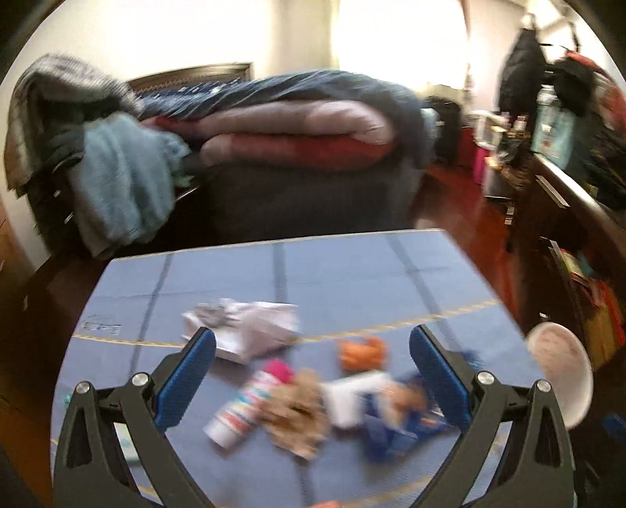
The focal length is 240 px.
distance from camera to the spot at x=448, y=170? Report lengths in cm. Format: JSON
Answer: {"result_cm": 209.1}
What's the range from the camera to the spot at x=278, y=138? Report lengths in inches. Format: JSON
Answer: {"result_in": 20.6}
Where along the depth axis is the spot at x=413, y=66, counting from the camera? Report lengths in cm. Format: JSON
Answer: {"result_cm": 193.6}
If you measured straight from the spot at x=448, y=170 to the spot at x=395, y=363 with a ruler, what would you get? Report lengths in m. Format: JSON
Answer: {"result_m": 2.535}
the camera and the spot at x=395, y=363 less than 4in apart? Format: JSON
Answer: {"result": false}
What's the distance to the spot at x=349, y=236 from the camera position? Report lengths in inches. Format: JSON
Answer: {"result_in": 13.5}
